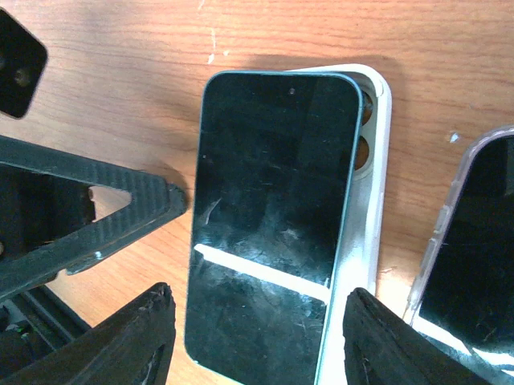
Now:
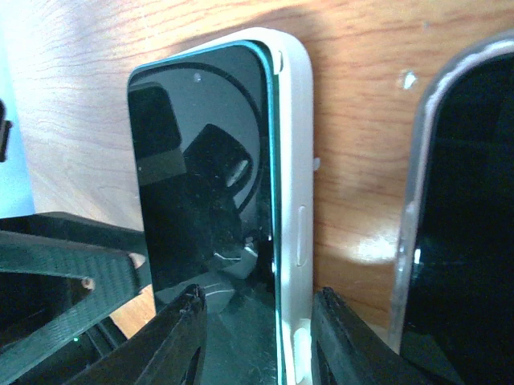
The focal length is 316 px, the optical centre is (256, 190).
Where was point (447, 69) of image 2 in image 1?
[485, 135]
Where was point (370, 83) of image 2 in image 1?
[427, 134]
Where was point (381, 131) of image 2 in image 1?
[430, 165]
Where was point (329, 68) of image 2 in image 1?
[398, 119]
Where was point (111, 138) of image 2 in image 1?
[134, 131]
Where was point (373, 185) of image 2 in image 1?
[418, 200]
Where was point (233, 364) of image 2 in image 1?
[281, 333]
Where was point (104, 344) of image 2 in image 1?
[58, 342]
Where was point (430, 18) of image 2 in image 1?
[473, 104]
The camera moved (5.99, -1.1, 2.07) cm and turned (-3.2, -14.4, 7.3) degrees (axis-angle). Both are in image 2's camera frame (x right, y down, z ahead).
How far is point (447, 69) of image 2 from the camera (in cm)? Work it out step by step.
Match in image 1: (485, 135)
Lens distortion: small
Without the rotation = (485, 135) rotated by (3.2, 14.4, -7.3) degrees = (629, 56)
Shift in x = 629 - 447 = 182 px
Pixels from centre = 629 - 256 = 373 px
Depth = (focal length * move right - pixels from centre * move ahead) / shift = (316 * 5.99 - 373 * 2.07) / 182 = (1892.84 - 772.11) / 182 = 1120.73 / 182 = 6.2 cm
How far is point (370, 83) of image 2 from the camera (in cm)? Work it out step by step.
Match in image 1: (427, 134)
Lens distortion: small
Without the rotation = (427, 134) rotated by (3.2, 14.4, -7.3) degrees = (540, 71)
Shift in x = 540 - 370 = 170 px
Pixels from centre = 540 - 256 = 284 px
Depth = (focal length * move right - pixels from centre * move ahead) / shift = (316 * 5.99 - 284 * 2.07) / 170 = (1892.84 - 587.88) / 170 = 1304.96 / 170 = 7.7 cm
